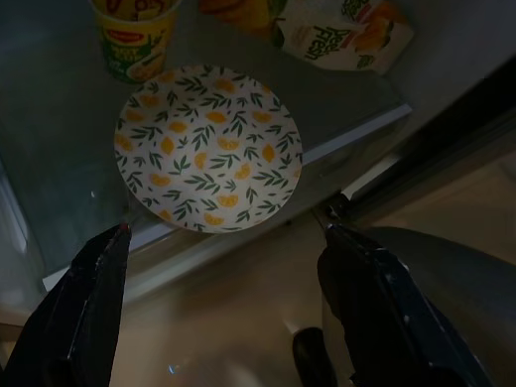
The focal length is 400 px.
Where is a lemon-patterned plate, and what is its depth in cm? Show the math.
Pixel: (208, 147)
Opposite edges: (116, 130), (300, 167)
Span in the image = sqrt((300 - 116)^2 + (167 - 130)^2) = 188 px
Actual span ≈ 14.3 cm
Distance from the camera = focal length * actual span / span in the image = 400 * 14.3 / 188 = 30.4 cm
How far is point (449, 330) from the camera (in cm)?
6.8
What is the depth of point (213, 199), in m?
0.294
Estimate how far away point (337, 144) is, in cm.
32.6
